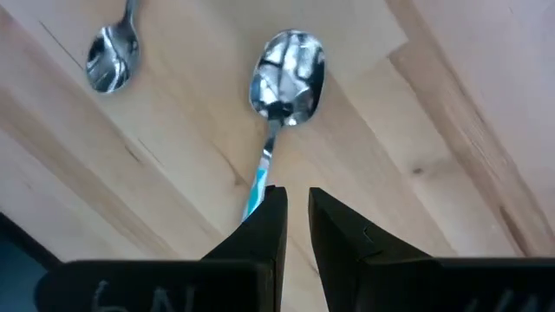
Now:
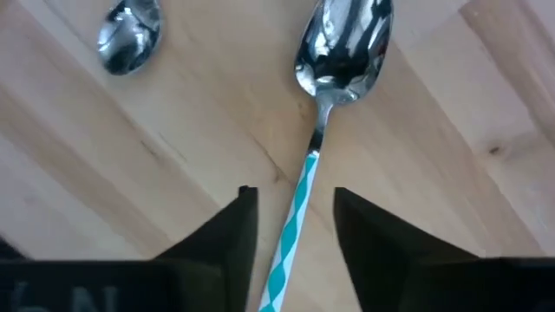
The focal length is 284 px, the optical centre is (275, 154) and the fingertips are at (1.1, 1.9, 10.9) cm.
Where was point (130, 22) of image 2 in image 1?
[111, 54]
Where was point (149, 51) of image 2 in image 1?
[129, 74]
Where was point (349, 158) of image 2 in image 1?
[295, 169]
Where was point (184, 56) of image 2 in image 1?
[160, 80]
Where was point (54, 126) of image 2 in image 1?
[51, 128]
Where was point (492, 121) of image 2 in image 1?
[415, 147]
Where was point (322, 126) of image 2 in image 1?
[272, 142]
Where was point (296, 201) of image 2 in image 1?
[249, 203]
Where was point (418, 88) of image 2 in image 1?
[353, 116]
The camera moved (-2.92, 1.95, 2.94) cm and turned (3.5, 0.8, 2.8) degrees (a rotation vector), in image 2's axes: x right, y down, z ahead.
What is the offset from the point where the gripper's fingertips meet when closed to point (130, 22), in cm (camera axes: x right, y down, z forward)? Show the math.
In image 1: (111, 54)
Lens distortion: small
Without the rotation = (111, 54) rotated by (-3.5, -0.8, -2.8) degrees = (105, 80)
Disparity in y = 80 - 22 = 58 px
Pixels from centre = 80 - 154 = -74 px
Depth = (focal length * move down - pixels from centre * move ahead) / disparity = (284 * 1.95 - (-74) * 2.94) / 58 = (553.8 - (-217.56)) / 58 = 771.36 / 58 = 13.3 cm
Right of the camera ≈ -6.9 cm
Down from the camera ≈ -6.3 cm
From the fingertips = (right, down, depth) - fingertips = (-6.9, -6.3, 13.3) - (1.1, 1.9, 10.9) = (-8.0, -8.2, 2.4) cm
Would closing now pinch that exact spot? no
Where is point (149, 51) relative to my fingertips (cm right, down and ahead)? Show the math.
In image 1: (129, 74)
Lens distortion: small
Without the rotation = (129, 74) rotated by (-3.5, -0.8, -2.8) degrees = (123, 99)
Disparity in y = 99 - 51 = 48 px
Pixels from centre = 99 - 154 = -55 px
Depth = (focal length * move down - pixels from centre * move ahead) / disparity = (284 * 1.95 - (-55) * 2.94) / 48 = (553.8 - (-161.7)) / 48 = 715.5 / 48 = 14.9 cm
Right of the camera = (x - centre x) * depth / focal length = (149 - 275) * 14.9 / 284 = -6.6 cm
Down from the camera = (y - centre y) * depth / focal length = (51 - 154) * 14.9 / 284 = -5.4 cm
From the fingertips = (right, down, depth) - fingertips = (-6.6, -5.4, 14.9) - (1.1, 1.9, 10.9) = (-7.7, -7.3, 4.0) cm
Would closing now pinch that exact spot? no
